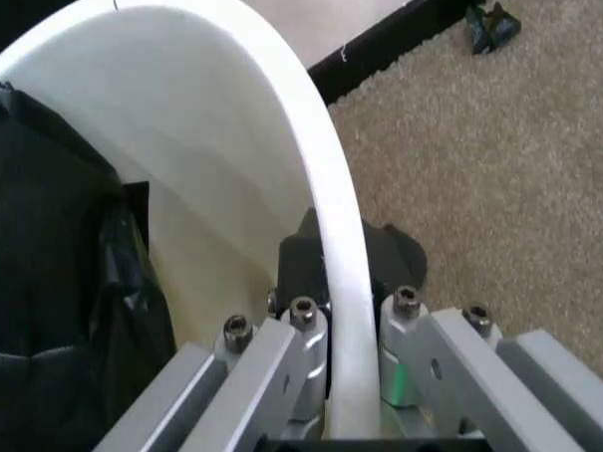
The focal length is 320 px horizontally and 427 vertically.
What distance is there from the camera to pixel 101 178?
0.172 meters

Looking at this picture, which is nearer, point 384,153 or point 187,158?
point 187,158

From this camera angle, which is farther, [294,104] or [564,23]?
[564,23]

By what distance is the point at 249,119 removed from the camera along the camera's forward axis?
0.156 metres

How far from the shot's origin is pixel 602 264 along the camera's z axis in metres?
0.282

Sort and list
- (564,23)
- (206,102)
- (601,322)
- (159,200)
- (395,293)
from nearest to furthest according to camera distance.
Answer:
(395,293), (206,102), (159,200), (601,322), (564,23)

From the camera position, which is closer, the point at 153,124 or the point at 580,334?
the point at 153,124

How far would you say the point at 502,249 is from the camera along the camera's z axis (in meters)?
0.311

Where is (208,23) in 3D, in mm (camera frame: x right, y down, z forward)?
(-38, -62, 131)

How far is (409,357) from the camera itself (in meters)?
0.089

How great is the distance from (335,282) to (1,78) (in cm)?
18.4

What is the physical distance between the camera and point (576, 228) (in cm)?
29.6

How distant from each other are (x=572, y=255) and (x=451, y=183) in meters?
0.112

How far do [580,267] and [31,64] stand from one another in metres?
0.409

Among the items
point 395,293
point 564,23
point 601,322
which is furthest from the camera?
point 564,23

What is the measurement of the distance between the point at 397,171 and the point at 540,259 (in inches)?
5.83

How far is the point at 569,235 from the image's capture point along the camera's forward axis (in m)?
0.297

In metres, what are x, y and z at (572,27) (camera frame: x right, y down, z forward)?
(0.292, -0.161, 0.354)

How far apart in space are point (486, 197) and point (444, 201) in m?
0.040

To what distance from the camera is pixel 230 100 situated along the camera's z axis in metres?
0.155

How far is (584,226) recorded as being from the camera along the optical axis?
0.295m

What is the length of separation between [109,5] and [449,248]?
312 millimetres

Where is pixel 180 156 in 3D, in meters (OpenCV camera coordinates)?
(-0.074, -0.032, 0.196)
